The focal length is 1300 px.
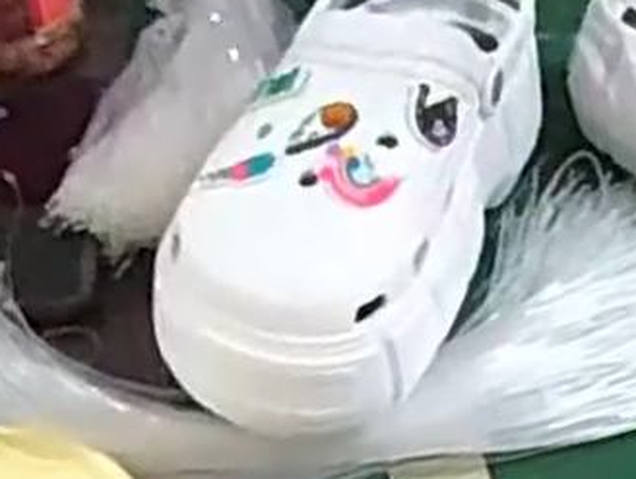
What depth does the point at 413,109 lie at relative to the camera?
49.7cm

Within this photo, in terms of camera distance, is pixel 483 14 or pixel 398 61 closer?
pixel 398 61

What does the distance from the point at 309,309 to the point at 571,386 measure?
0.13 meters

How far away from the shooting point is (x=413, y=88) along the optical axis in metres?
0.50

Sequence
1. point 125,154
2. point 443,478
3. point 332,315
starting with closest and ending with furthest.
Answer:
point 332,315, point 443,478, point 125,154

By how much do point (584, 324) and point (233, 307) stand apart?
0.17 m

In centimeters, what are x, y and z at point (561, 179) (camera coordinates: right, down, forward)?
(11.7, -2.9, 62.4)

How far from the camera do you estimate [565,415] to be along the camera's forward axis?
519 millimetres

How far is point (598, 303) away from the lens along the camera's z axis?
1.814 ft

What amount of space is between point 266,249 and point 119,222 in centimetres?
14.8

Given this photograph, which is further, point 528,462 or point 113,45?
point 113,45

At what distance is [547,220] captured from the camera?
600 mm

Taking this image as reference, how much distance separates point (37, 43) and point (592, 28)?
0.972 feet

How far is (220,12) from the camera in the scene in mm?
703

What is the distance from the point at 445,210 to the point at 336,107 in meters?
0.06

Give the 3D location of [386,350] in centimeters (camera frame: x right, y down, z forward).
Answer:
(2.5, 4.0, 47.4)

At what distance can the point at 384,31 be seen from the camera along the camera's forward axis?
53.5 centimetres

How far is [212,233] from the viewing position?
0.48 metres

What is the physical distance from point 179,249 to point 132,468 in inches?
3.32

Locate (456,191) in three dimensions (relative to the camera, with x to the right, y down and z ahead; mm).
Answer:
(56, -19, 523)

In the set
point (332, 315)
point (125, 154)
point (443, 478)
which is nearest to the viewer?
point (332, 315)

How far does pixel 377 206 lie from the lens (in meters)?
0.48

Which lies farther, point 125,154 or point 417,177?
point 125,154
